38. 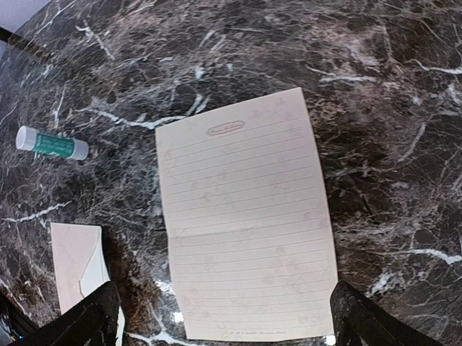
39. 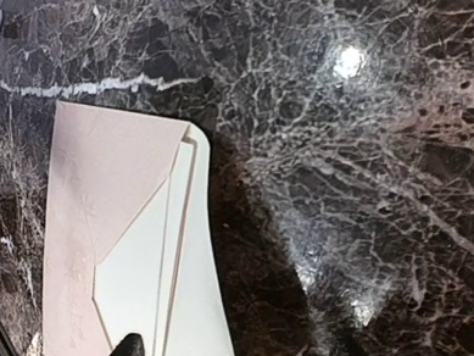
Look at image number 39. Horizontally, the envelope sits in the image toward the left.
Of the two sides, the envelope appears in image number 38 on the left.
